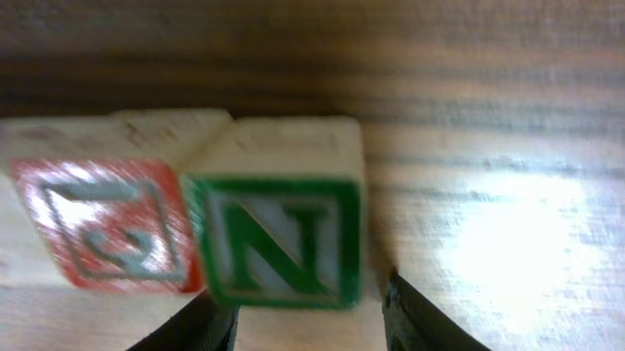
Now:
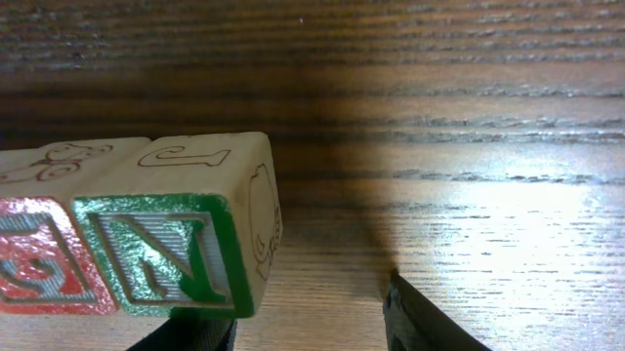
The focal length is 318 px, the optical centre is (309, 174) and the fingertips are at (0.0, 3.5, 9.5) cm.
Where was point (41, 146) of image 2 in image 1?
[111, 113]
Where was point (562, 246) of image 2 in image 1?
out of view
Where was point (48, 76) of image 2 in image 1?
[129, 37]
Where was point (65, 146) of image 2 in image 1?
[140, 116]
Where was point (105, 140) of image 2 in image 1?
[179, 111]
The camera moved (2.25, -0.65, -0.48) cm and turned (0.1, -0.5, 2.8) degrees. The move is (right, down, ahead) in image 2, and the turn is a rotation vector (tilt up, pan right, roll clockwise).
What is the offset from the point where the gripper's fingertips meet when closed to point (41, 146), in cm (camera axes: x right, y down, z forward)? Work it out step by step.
Same point in image 1: (111, 113)
Lens distortion: small
Without the rotation = (111, 113) rotated by (-0.1, 0.5, -2.8) degrees = (112, 124)
Disparity in x = 112 - 41 = 71 px
Pixels from centre = 112 - 309 = -197 px
Depth = (focal length * move right - pixels from centre * move ahead) / disparity = (318 * 2.25 - (-197) * (-0.48)) / 71 = (715.5 - 94.56) / 71 = 620.94 / 71 = 8.7 cm
Right of the camera = (x - centre x) * depth / focal length = (41 - 309) * 8.7 / 318 = -7.3 cm
Down from the camera = (y - centre y) * depth / focal length = (146 - 174) * 8.7 / 318 = -0.8 cm
Offset = (right, down, depth) - fingertips = (-7.3, -0.8, 8.7) - (0.0, 3.5, 9.5) = (-7.3, -4.3, -0.8) cm
Between the fingers? no
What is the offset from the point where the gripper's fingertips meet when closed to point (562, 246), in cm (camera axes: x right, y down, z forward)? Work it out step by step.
Same point in image 1: out of view, so can't triangulate
Depth: about 8.6 cm
Right of the camera = (x - centre x) * depth / focal length = (562 - 309) * 8.6 / 318 = 6.8 cm
Down from the camera = (y - centre y) * depth / focal length = (246 - 174) * 8.6 / 318 = 1.9 cm
Offset = (right, down, depth) - fingertips = (6.8, 1.9, 8.6) - (0.0, 3.5, 9.5) = (6.8, -1.6, -0.9) cm
Between the fingers? no
